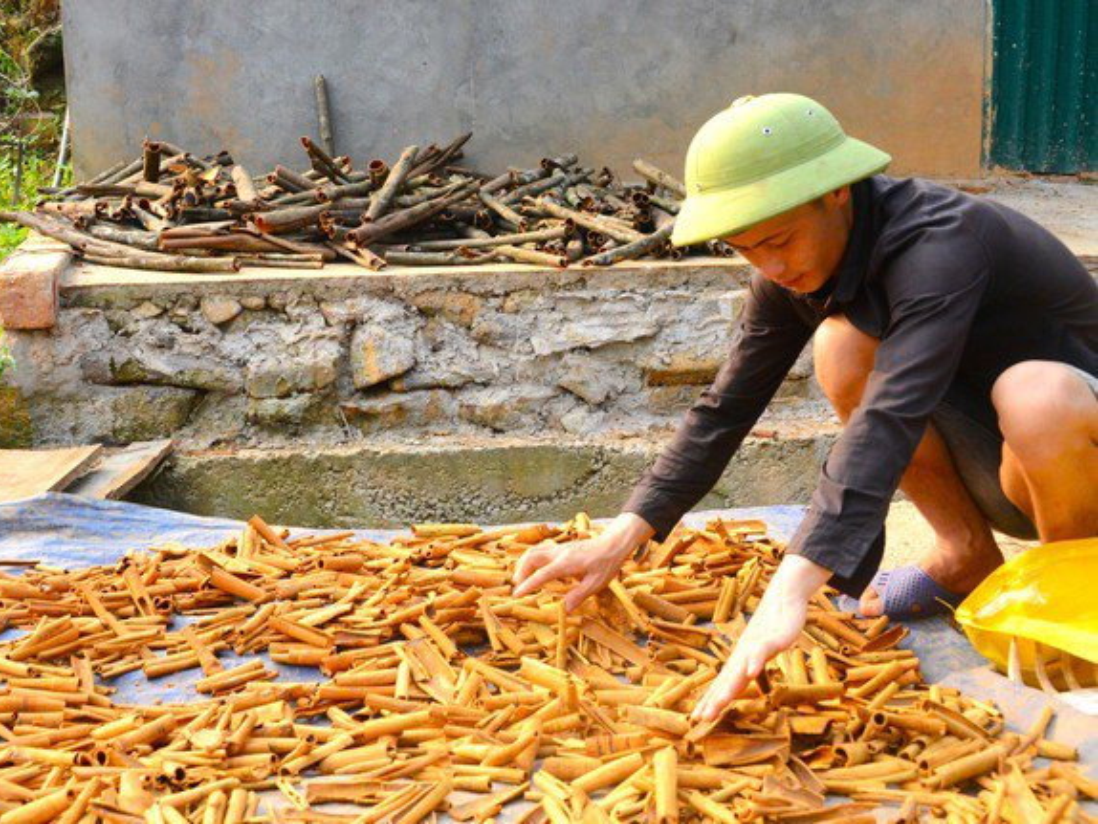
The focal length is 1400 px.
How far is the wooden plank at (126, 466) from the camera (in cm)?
461.9
